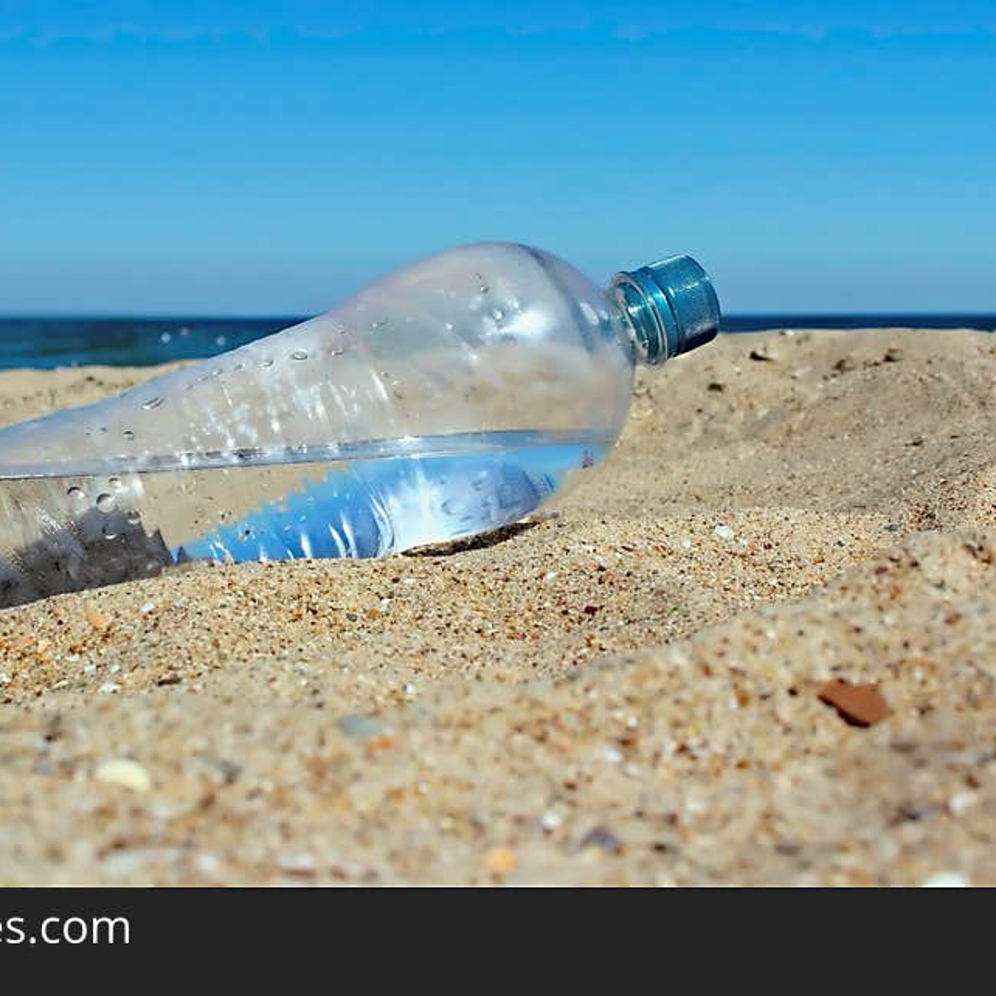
Tell me the distance from the camera to the plastic water bottle near (255,452). Give it in m.
=> 0.50 m
What's the range from the camera to the blue bottle cap near (669,306), in m?
=> 0.55 m
Set the gripper width for the blue bottle cap near (669,306): how wide is it, in m?
=> 0.03 m
